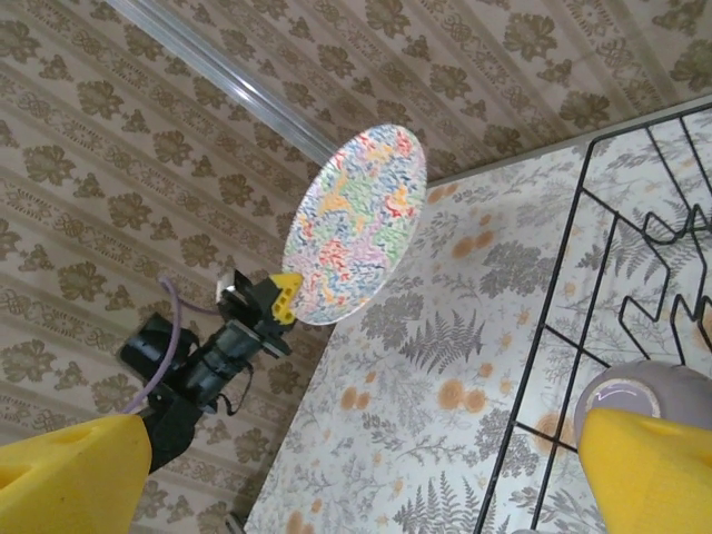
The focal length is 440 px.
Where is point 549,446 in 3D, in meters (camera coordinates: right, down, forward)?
(0.185, 0.176, 0.421)

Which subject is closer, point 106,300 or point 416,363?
point 416,363

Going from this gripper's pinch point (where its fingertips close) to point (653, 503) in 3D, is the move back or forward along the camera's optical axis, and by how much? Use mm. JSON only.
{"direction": "back", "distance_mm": 21}

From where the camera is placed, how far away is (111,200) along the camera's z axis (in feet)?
2.425

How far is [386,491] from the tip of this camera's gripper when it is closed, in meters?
0.520

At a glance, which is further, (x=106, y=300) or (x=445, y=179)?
(x=445, y=179)

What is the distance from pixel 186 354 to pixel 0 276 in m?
0.380

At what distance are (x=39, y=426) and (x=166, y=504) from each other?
0.248 metres

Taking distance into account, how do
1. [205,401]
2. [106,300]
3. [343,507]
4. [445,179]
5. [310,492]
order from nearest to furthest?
1. [205,401]
2. [343,507]
3. [310,492]
4. [106,300]
5. [445,179]

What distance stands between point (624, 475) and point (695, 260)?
423mm

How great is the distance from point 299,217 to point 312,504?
427 millimetres

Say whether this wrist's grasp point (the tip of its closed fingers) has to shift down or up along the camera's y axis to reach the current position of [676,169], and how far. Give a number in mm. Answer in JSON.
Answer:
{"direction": "up", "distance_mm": 141}

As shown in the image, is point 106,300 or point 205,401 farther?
point 106,300

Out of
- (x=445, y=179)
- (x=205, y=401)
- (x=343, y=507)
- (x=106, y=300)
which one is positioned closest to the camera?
(x=205, y=401)

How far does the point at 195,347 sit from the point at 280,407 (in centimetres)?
36.4

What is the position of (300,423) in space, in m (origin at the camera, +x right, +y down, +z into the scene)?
(-0.106, 0.285, 0.788)

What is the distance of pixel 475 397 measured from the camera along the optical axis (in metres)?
0.519

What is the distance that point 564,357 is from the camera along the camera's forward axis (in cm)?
45.6

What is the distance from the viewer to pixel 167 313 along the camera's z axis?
30.65 inches

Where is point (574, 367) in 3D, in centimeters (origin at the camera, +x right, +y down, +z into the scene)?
(18.8, 8.8, 37.6)

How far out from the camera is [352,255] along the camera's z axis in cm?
49.4

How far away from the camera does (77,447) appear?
7.4cm

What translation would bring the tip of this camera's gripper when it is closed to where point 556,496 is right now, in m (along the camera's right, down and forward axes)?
(0.179, 0.174, 0.299)

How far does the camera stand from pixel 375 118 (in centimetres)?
80.8

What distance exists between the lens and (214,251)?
2.717ft

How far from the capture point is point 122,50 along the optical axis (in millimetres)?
758

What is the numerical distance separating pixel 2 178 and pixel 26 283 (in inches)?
6.46
